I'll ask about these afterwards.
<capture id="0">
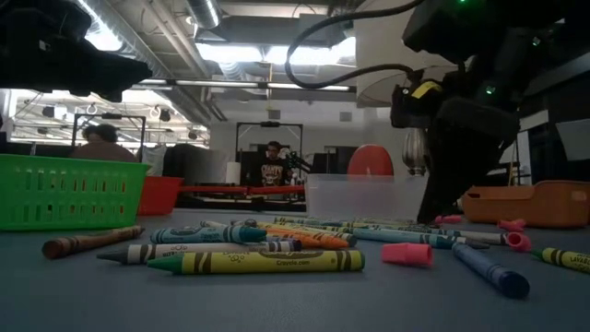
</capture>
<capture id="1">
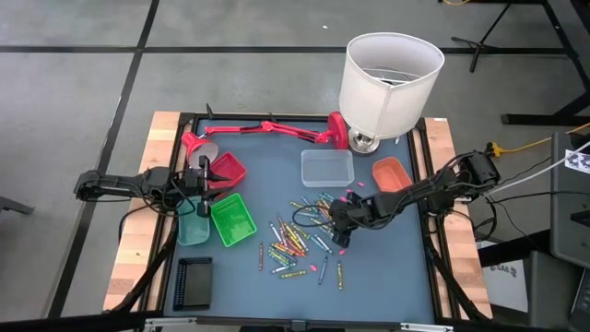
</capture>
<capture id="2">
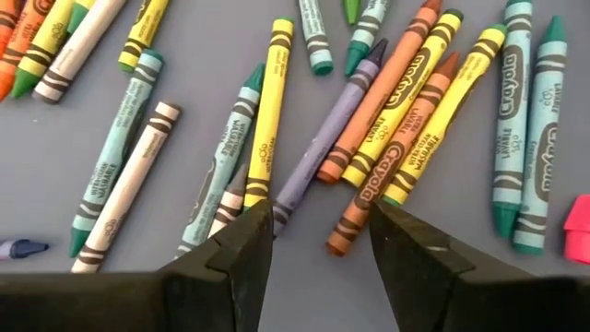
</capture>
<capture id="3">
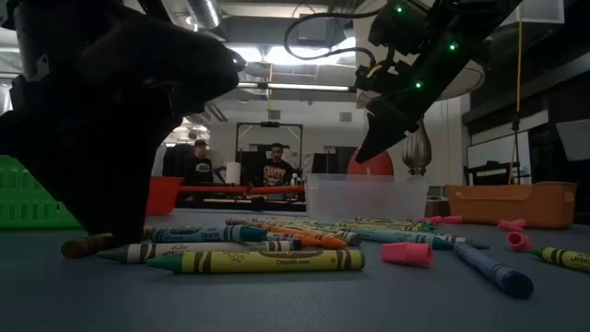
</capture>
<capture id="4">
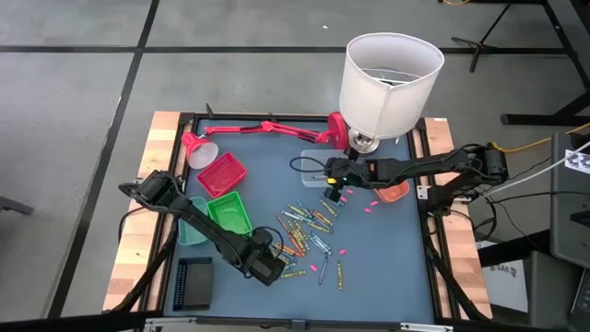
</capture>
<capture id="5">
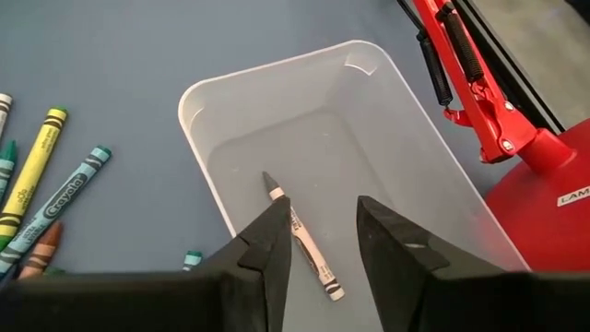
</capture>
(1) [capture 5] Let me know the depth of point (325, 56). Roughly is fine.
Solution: Roughly 18 centimetres.
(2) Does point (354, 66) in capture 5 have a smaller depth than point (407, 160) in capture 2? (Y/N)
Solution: N.
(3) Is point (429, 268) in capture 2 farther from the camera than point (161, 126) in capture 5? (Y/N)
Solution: N.
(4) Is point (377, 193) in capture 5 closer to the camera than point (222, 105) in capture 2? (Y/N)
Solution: N.
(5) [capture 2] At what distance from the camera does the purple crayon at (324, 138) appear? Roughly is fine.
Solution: Roughly 12 centimetres.
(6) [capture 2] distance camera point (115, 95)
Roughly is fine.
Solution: Roughly 13 centimetres.
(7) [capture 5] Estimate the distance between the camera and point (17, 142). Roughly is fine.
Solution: Roughly 18 centimetres.
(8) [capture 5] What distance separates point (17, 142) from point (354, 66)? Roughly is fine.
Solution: Roughly 21 centimetres.
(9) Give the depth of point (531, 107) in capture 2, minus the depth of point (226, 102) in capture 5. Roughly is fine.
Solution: -6 centimetres.
